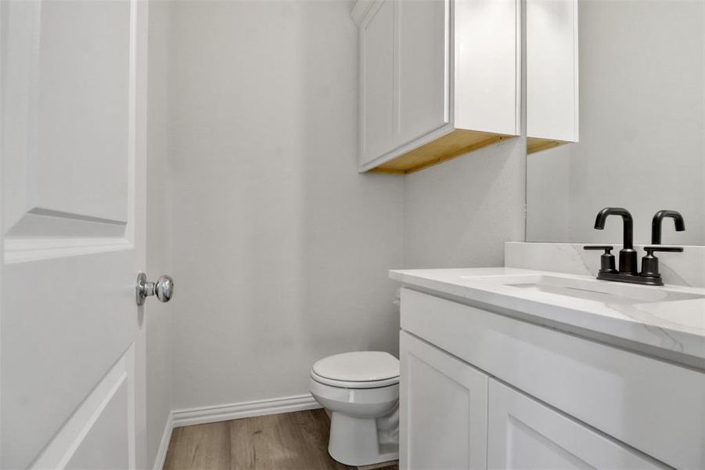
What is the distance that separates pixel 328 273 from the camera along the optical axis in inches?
85.6

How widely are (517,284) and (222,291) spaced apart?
58.3 inches

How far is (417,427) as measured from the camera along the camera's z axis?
42.7 inches

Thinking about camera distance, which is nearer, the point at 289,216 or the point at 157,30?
the point at 157,30

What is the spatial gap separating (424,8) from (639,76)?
79 cm

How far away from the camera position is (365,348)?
7.33ft

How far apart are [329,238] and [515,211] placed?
1.06 meters

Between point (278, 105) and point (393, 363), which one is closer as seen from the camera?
point (393, 363)

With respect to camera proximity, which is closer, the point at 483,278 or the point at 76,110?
the point at 76,110

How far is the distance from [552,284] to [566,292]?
0.12m

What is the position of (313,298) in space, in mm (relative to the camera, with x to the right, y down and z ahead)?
(-222, 358, 2145)

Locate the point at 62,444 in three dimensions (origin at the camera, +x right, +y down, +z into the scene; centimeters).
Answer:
(-27, 20, 36)

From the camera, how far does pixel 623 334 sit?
0.53m

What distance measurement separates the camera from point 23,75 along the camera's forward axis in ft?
0.95

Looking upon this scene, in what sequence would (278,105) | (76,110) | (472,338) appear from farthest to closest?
(278,105), (472,338), (76,110)

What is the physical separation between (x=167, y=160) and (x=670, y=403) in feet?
6.60

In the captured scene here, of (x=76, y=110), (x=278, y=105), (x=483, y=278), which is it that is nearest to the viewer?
(x=76, y=110)

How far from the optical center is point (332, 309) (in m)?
2.18

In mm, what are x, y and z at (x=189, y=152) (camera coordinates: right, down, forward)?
(-838, -425, 1942)

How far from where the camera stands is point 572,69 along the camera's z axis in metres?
1.21

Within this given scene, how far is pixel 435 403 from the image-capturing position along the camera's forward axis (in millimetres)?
998

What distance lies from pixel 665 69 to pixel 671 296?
22.9 inches

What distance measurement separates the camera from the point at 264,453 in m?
1.69
